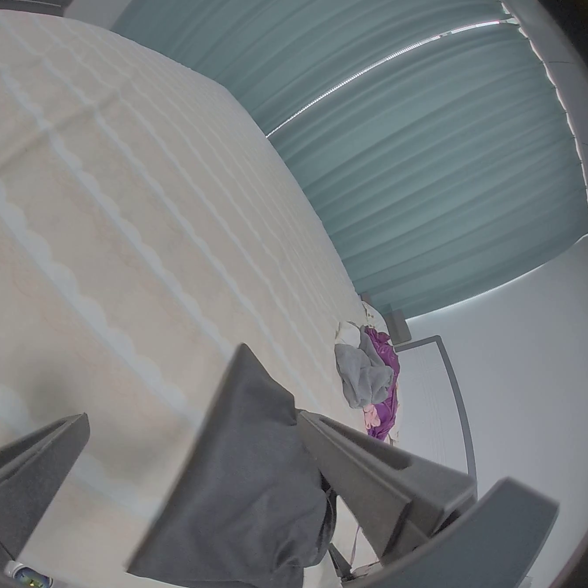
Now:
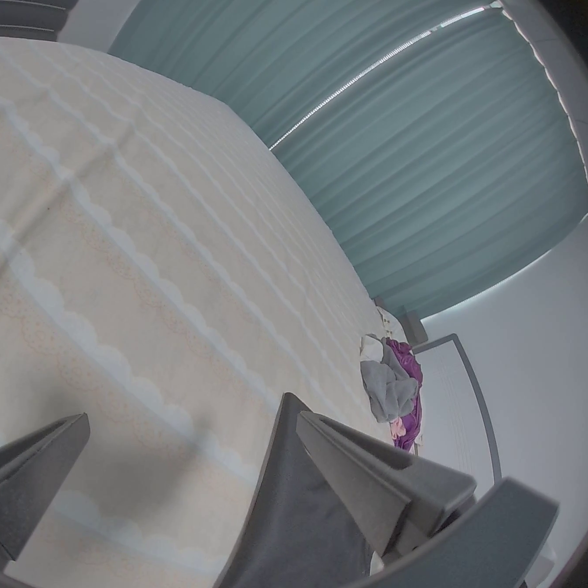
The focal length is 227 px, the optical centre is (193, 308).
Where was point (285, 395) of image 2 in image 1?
[240, 349]
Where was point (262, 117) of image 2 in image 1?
[261, 104]
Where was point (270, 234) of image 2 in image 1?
[247, 205]
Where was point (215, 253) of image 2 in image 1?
[182, 208]
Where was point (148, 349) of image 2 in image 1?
[98, 273]
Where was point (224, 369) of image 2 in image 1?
[175, 308]
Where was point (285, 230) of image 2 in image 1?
[266, 206]
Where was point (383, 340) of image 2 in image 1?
[361, 328]
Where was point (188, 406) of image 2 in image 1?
[130, 332]
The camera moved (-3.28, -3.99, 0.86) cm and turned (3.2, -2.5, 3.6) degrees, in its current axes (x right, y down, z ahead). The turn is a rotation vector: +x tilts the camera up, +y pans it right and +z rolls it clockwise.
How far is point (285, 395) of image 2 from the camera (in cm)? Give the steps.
In image 1: (240, 349)
Lens distortion: too large to triangulate
Depth: about 21.7 cm
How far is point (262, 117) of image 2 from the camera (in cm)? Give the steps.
In image 1: (261, 104)
Lens distortion: too large to triangulate
Depth: about 111.5 cm
